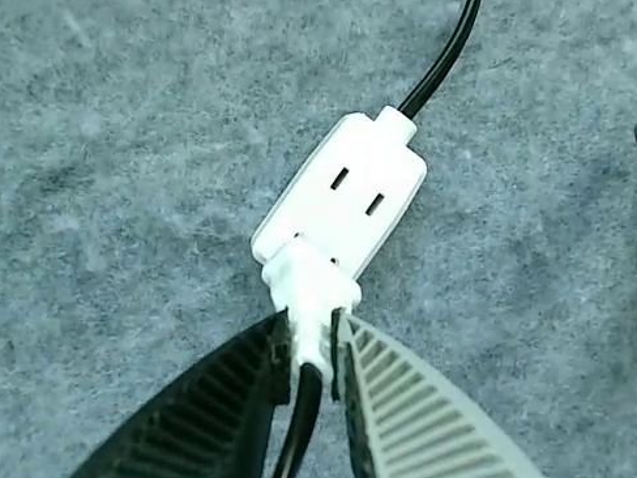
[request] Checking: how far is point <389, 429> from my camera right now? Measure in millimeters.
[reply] 94mm
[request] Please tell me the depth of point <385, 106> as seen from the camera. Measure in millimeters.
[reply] 157mm
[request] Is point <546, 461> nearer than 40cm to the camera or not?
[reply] yes
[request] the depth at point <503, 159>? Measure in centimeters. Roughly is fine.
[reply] 16cm
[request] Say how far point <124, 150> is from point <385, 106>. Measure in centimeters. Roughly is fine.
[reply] 7cm
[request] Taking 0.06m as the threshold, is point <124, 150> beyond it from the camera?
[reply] yes
